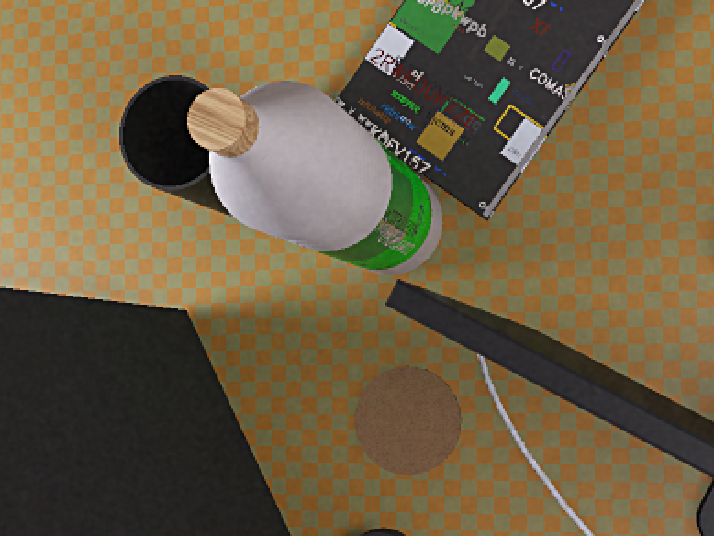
point (94, 123) camera distance - 829 mm.
measured distance point (630, 13) to point (100, 342) - 472 mm.
point (100, 342) camera distance - 633 mm.
d(point (197, 298), the coaster at (408, 421)) - 217 mm.
the coaster at (408, 421) camera range - 706 mm.
extra camera distance point (147, 287) compared to point (490, 191) - 115 mm.
Distance (point (147, 287), the bottle at (314, 177)) - 357 mm.
